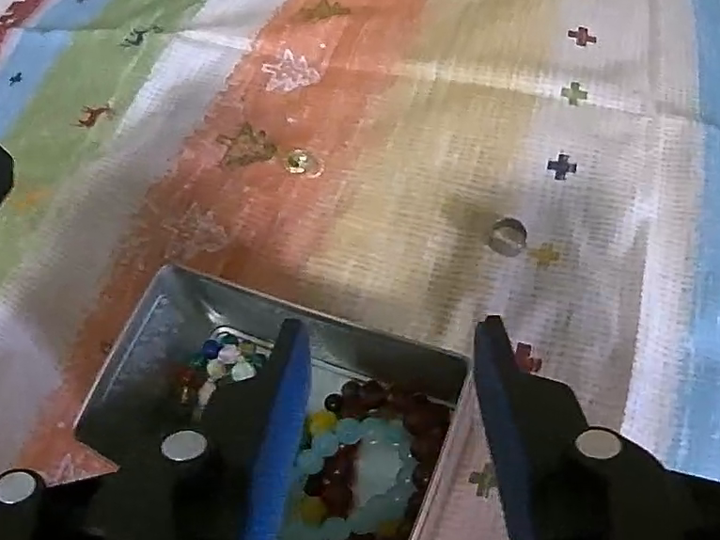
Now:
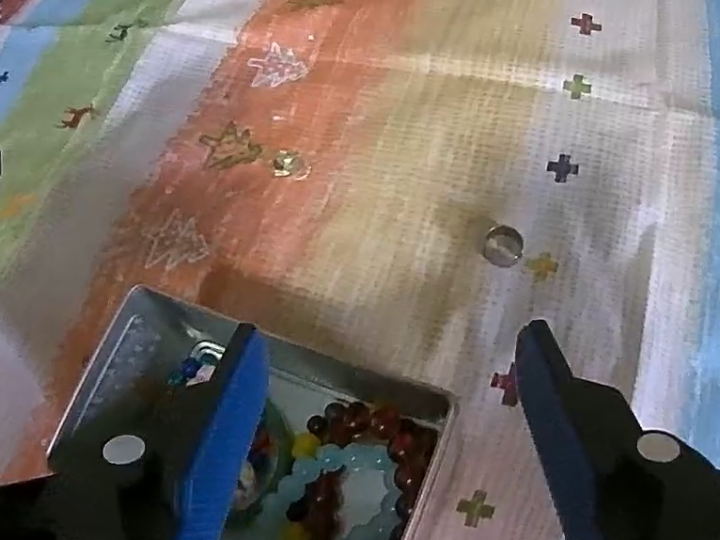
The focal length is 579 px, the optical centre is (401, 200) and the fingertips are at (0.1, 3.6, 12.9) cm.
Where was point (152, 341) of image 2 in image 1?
[176, 324]
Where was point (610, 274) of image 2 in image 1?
[608, 264]
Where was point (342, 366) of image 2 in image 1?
[358, 347]
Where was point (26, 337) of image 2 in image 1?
[43, 324]
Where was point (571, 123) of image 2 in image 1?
[570, 127]
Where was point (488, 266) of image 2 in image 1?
[495, 255]
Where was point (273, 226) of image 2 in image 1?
[288, 219]
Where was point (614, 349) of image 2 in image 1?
[612, 333]
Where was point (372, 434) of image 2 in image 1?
[388, 409]
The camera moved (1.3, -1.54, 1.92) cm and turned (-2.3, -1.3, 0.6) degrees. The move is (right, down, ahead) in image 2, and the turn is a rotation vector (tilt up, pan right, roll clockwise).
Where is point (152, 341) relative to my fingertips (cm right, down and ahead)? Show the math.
In image 1: (176, 324)
Lens distortion: too large to triangulate
Depth by eye ≈ 23.0 cm
Right of the camera ≈ -10.8 cm
Down from the camera ≈ 6.2 cm
From the fingertips = (right, down, depth) - fingertips = (-10.8, 6.2, 23.0) - (0.1, 3.6, 12.9) = (-10.9, 2.6, 10.1) cm
Between the fingers? no
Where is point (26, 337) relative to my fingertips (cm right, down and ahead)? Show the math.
In image 1: (43, 324)
Lens distortion: too large to triangulate
Depth by eye ≈ 27.2 cm
Right of the camera ≈ -21.3 cm
Down from the camera ≈ 7.8 cm
From the fingertips = (right, down, depth) - fingertips = (-21.3, 7.8, 27.2) - (0.1, 3.6, 12.9) = (-21.4, 4.2, 14.3) cm
Between the fingers? no
